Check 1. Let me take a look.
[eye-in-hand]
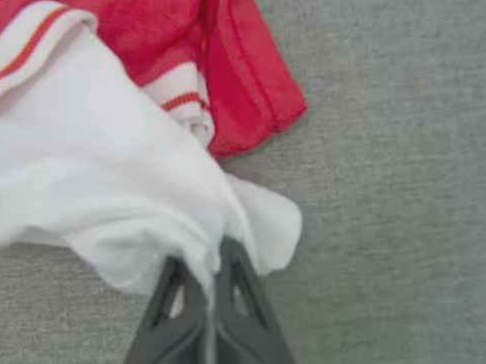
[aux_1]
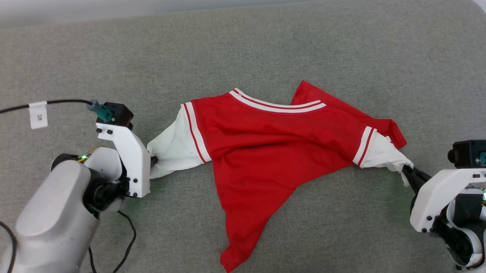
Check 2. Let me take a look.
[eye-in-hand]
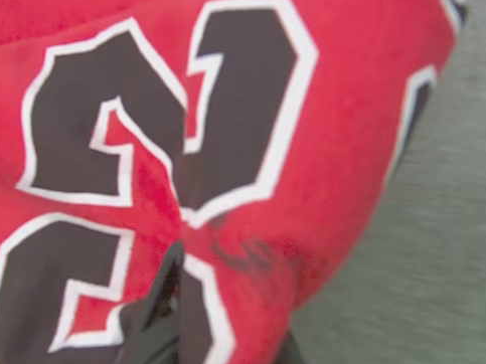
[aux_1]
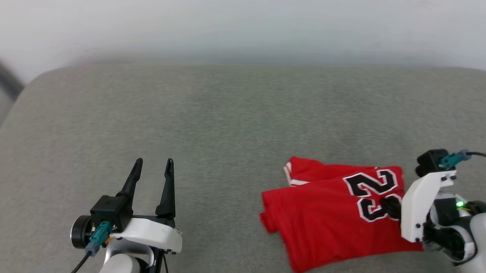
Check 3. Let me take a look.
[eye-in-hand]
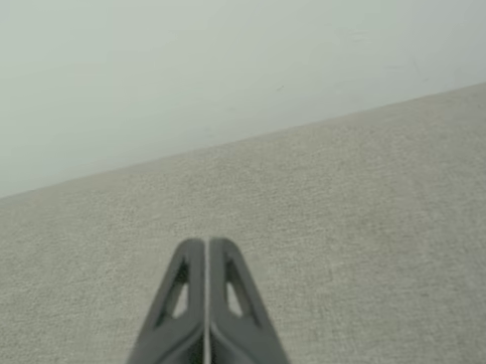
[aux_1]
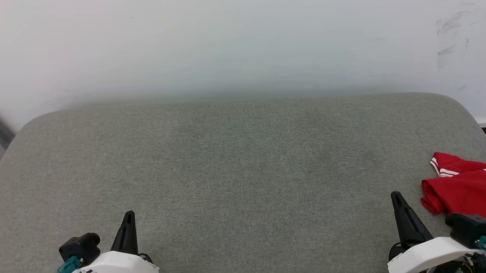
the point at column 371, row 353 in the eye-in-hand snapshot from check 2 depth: 0.138 meters
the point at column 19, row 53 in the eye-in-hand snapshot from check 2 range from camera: 0.143 meters
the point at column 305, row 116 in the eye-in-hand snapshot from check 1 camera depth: 0.152 meters
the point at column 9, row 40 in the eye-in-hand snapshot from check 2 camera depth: 0.157 meters
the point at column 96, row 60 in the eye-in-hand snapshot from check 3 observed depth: 0.650 meters
